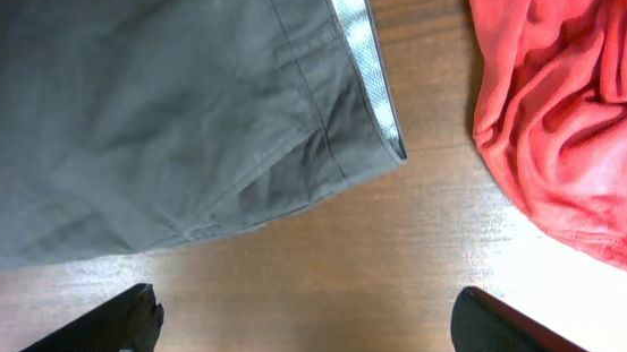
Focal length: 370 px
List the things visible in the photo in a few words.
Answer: Dark grey fabric, red fabric, wooden surface, black gripper tips
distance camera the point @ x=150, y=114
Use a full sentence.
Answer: The estimated depth of the point @ x=150, y=114 from the camera is 10.5 inches.
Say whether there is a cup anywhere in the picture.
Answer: No, there is no cup.
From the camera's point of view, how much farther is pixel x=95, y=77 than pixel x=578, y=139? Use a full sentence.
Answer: Measured from the camera, pixel x=95, y=77 sits behind pixel x=578, y=139 by 2.0 inches.
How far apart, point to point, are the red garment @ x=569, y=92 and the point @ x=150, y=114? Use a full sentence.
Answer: The straight-line distance between the red garment @ x=569, y=92 and the point @ x=150, y=114 is 10.6 inches.
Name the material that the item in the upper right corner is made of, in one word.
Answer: Fabric
